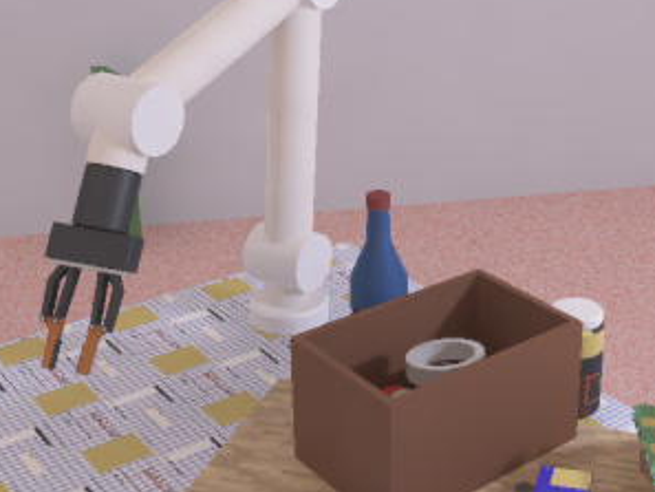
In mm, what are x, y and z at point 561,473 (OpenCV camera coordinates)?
(265, 259, 1306)

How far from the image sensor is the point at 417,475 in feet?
4.397

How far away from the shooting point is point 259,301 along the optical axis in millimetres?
1820

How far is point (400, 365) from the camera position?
5.044 ft

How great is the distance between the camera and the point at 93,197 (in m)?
1.452

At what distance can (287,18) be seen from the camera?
164.5 centimetres

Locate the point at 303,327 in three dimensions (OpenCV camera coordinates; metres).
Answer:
(-0.032, 0.122, 1.783)

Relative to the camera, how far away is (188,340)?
1790mm

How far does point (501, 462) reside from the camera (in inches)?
55.97

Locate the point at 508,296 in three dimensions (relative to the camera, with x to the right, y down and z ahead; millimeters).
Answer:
(239, 69, 1523)

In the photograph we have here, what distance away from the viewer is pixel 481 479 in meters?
1.410

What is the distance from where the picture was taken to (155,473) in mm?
1492
